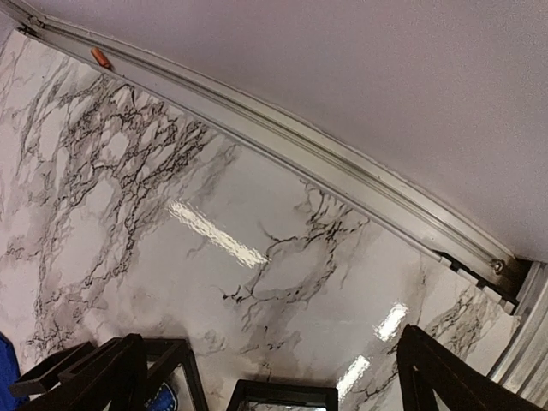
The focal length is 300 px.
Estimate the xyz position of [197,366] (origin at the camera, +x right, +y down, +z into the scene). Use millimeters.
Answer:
(-52, 122, 194)

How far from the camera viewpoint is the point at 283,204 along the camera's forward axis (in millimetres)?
192

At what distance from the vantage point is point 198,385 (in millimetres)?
187

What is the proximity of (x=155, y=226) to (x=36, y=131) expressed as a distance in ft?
0.62

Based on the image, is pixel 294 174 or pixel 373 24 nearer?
pixel 373 24

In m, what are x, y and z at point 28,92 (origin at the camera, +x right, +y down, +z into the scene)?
(-0.280, -0.131, 0.251)

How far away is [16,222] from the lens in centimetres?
23.8

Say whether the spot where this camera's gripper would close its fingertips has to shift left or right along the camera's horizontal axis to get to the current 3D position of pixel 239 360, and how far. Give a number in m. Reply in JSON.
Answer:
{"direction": "left", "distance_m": 0.021}

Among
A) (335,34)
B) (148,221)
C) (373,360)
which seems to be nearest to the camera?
(335,34)

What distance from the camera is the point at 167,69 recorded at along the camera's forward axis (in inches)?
10.11

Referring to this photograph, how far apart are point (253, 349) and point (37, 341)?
0.24 m

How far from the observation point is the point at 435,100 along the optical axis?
104 mm

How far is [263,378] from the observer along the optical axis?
0.18 metres

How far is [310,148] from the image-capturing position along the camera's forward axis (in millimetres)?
223

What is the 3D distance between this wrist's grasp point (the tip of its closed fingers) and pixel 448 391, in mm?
60

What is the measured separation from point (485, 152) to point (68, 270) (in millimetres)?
313

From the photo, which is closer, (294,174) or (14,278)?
(294,174)

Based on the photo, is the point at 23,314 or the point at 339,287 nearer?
the point at 339,287

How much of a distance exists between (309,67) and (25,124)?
0.31 m

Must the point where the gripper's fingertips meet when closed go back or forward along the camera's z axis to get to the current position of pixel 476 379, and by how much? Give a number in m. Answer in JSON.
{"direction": "back", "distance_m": 0.039}

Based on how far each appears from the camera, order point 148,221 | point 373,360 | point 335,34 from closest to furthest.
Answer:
point 335,34, point 373,360, point 148,221

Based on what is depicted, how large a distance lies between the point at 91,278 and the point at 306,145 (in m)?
0.21

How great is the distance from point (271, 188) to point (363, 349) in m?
0.13

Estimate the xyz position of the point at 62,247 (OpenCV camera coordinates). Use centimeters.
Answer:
(-18.7, 4.1, 22.3)

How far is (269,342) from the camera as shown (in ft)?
0.61

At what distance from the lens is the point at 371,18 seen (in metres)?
0.09

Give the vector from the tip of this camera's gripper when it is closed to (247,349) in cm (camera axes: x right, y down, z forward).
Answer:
(-1.5, 5.0, 9.5)
